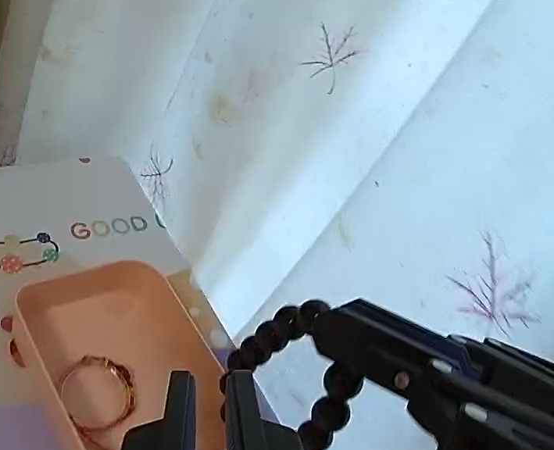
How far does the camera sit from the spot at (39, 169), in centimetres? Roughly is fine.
Around 46cm.
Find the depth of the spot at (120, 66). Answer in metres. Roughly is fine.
Around 0.48m.
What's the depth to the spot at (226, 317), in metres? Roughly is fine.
Around 0.45m.
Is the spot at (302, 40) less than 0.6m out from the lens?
Yep.
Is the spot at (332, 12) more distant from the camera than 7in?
Yep.
